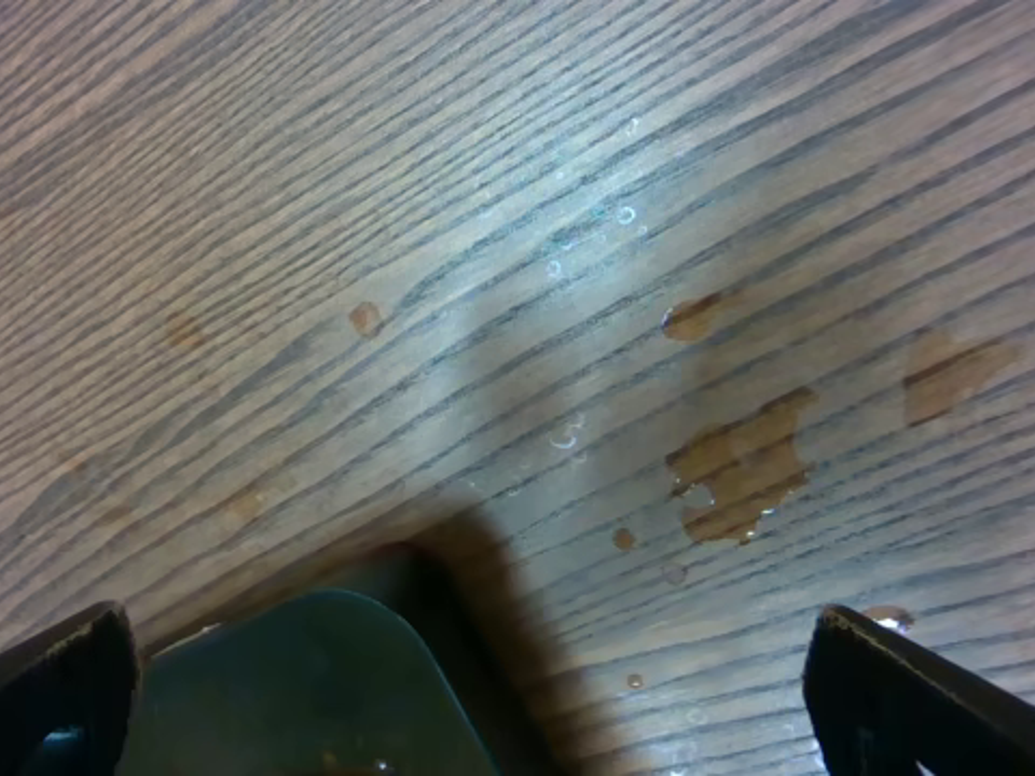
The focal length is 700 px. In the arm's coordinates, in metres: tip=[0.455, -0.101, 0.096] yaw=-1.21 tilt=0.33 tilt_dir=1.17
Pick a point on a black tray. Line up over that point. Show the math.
Black tray: at (326, 690)
Going straight down, the gripper lands at: (558, 440)
Offset right in the image ≈ -0.053 m
Offset up in the image ≈ -0.061 m
Image right, in the arm's axes = (cos(yaw), sin(yaw)) = (cos(-1.21), sin(-1.21)) = (0.353, -0.936)
Image up, in the arm's axes = (-sin(yaw), cos(yaw)) = (0.936, 0.353)
Move = offset right × image right + offset up × image up = -0.053 × (0.353, -0.936) + (-0.061) × (0.936, 0.353) = (-0.076, 0.028) m
Goal = tip + move = (0.455, -0.101) + (-0.076, 0.028) = (0.379, -0.073) m
Length of the move = √((-0.076)² + 0.028²) = 0.081 m
Lined up already (within 0.02 m)? 0.081 ≥ 0.02, so no
